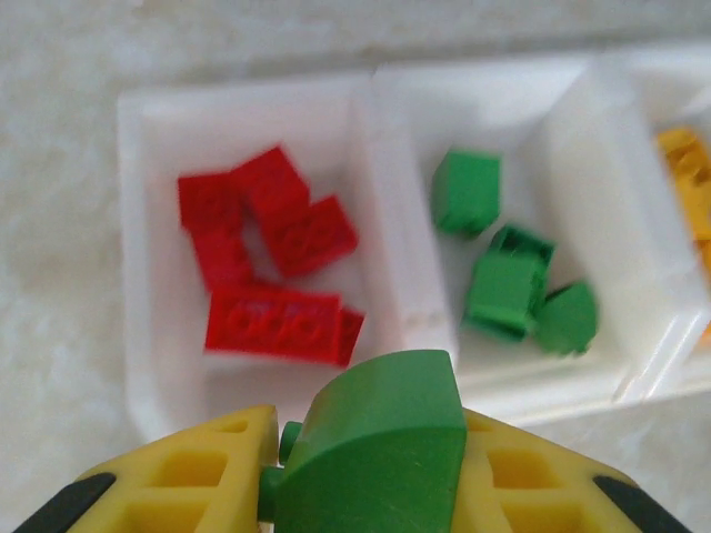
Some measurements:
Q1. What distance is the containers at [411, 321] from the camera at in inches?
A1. 7.2

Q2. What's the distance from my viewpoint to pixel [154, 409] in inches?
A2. 6.7

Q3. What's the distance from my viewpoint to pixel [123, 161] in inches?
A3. 7.6

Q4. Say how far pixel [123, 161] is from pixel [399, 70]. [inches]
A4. 5.3

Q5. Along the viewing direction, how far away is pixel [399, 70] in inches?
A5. 8.4

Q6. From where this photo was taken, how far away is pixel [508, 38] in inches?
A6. 12.7

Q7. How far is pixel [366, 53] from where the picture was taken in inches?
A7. 12.2

